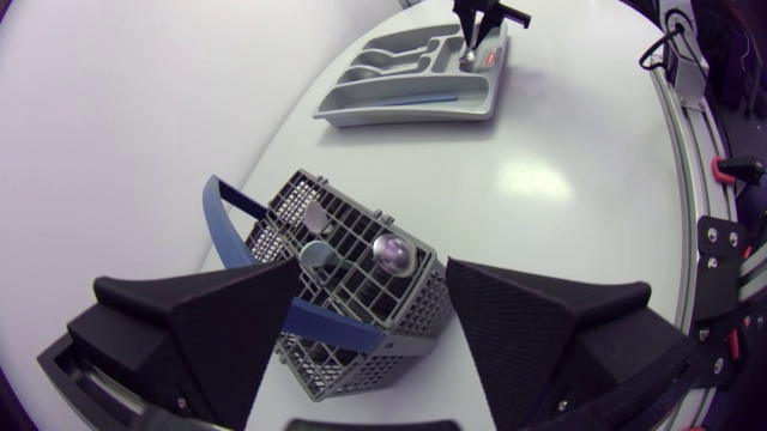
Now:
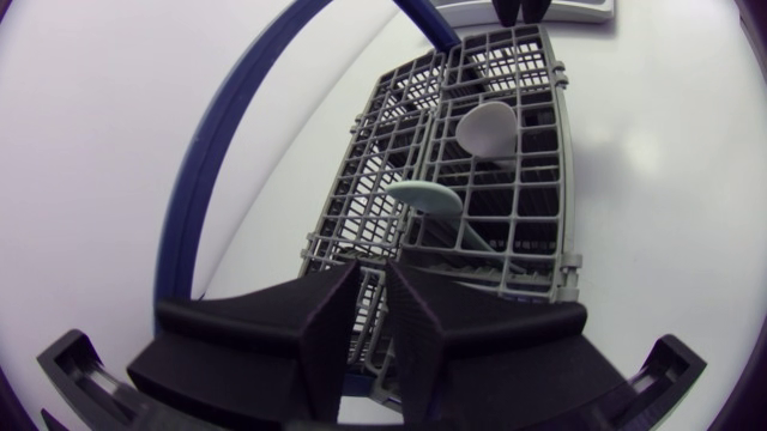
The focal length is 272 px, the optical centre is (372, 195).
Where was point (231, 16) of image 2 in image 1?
[152, 115]
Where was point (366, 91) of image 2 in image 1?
[275, 191]
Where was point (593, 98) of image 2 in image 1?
[459, 211]
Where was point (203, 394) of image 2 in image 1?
on the gripper
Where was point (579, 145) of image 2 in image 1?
[441, 259]
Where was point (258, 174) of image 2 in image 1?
[191, 265]
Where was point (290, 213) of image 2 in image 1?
hidden
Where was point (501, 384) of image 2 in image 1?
on the gripper
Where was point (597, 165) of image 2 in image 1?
hidden
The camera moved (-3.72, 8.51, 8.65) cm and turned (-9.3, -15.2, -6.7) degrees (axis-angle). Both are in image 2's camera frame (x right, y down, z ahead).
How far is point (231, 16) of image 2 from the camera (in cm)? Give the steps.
Match in image 1: (152, 115)
Lens distortion: too large to triangulate
Depth by eye ≈ 46.2 cm
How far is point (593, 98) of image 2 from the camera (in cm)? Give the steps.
Match in image 1: (459, 211)
Lens distortion: too large to triangulate
Depth by eye ≈ 19.2 cm
